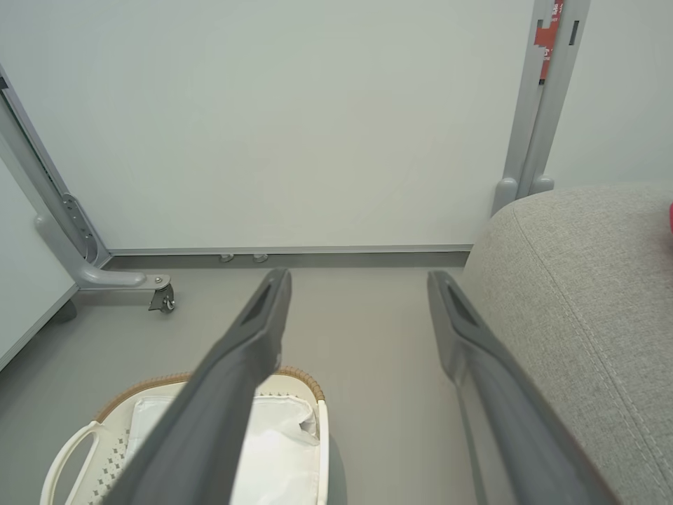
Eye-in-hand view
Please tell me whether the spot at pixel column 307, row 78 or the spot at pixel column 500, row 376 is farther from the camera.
The spot at pixel column 307, row 78.
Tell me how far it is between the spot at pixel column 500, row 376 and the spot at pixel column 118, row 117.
80.3 cm.
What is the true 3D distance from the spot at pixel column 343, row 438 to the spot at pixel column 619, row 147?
69.5 cm.
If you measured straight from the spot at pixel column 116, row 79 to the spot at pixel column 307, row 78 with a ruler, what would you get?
35.4 cm.
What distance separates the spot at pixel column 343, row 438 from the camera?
52.4 cm.
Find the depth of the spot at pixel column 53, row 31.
58.4 cm.
